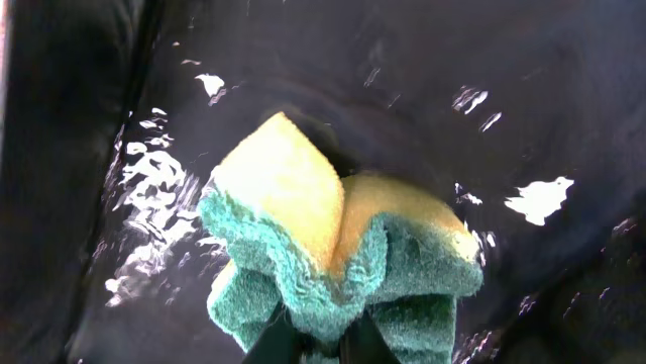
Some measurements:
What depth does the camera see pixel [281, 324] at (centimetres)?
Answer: 6.8
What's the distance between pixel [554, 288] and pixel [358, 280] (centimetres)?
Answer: 10.9
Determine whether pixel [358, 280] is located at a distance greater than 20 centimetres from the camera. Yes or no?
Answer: no
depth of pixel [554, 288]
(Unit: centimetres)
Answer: 13.6
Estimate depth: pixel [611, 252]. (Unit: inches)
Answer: 4.9
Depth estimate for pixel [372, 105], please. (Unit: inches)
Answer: 4.1
